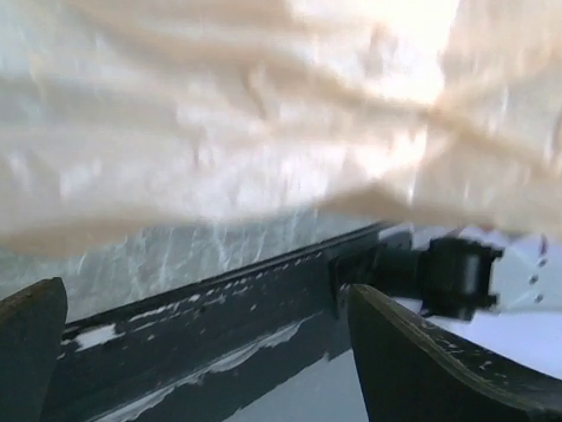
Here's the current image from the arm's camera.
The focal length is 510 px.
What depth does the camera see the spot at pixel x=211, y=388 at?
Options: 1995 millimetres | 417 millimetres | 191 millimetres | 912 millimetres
417 millimetres
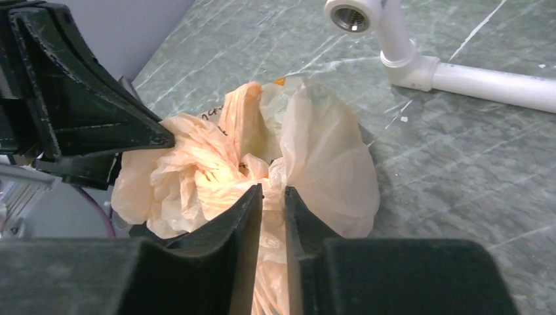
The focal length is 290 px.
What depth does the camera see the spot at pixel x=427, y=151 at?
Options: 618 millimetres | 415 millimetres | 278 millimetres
278 millimetres
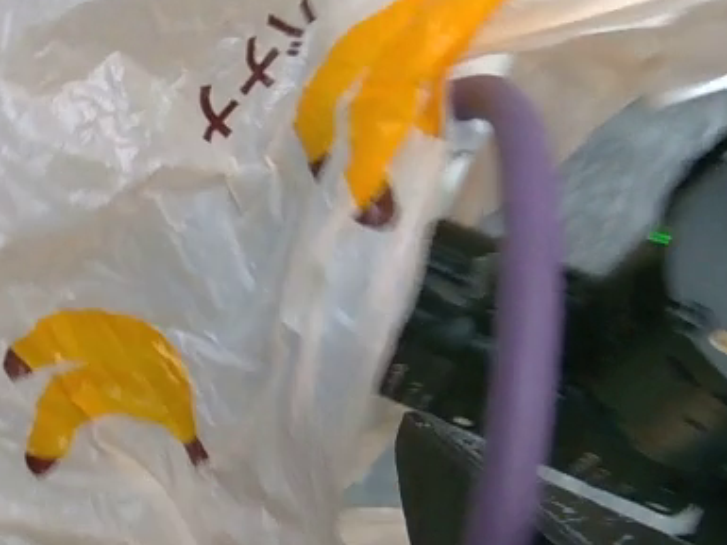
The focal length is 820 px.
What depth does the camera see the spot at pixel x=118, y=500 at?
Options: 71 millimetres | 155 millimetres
155 millimetres
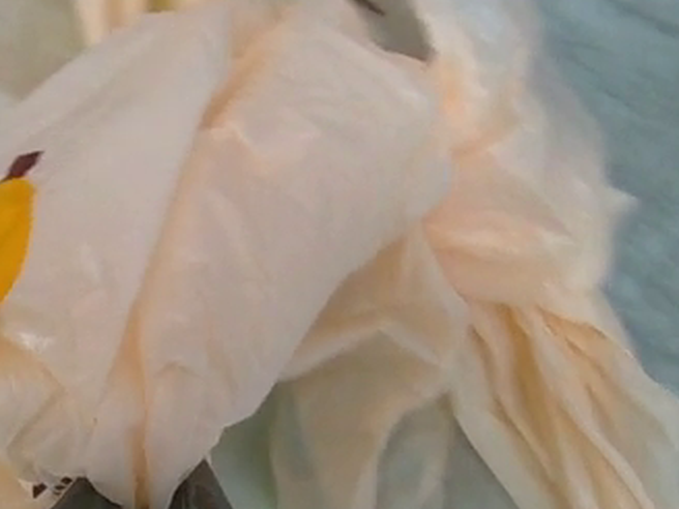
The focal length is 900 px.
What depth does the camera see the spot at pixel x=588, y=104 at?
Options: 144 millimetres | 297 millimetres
297 millimetres
